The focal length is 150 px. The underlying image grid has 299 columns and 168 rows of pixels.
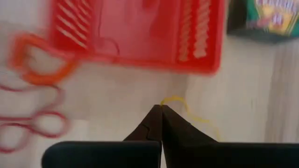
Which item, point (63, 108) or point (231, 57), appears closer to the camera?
point (63, 108)

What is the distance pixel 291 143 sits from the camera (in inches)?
7.68

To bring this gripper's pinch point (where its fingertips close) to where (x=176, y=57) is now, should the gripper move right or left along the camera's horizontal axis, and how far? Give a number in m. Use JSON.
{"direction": "right", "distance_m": 0.019}

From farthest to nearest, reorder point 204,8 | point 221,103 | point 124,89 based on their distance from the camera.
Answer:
point 221,103
point 124,89
point 204,8

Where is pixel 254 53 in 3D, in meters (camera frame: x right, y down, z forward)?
(0.132, -0.040, 0.186)

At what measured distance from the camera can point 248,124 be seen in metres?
0.183

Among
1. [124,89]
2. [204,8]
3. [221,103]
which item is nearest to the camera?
[204,8]

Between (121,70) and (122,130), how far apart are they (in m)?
0.061

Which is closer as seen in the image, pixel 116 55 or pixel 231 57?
pixel 116 55

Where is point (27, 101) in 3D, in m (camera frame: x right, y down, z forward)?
(-0.110, 0.015, 0.137)

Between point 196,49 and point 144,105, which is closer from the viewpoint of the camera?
point 196,49

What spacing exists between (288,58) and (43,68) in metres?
0.285

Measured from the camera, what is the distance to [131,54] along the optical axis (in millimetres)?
153

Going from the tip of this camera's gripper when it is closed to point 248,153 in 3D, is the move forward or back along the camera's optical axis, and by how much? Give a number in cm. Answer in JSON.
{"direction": "back", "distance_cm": 7.5}

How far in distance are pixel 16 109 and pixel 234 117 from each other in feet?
0.740

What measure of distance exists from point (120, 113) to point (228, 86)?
0.128m

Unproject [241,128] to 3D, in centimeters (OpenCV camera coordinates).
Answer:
(11.3, 5.2, 18.1)

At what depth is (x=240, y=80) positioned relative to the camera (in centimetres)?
18.2

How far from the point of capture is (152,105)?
0.160 metres

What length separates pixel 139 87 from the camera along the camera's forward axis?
15.8 cm

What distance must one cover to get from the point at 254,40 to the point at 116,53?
0.531ft

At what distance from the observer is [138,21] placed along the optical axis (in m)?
0.155

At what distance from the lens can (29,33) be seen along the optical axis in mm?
138

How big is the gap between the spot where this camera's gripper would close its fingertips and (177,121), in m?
0.031

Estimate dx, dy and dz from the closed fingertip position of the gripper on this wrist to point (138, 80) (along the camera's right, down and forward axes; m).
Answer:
(-0.020, -0.024, 0.048)

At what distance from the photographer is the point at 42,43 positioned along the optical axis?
13.8cm

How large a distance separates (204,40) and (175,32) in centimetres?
4.5
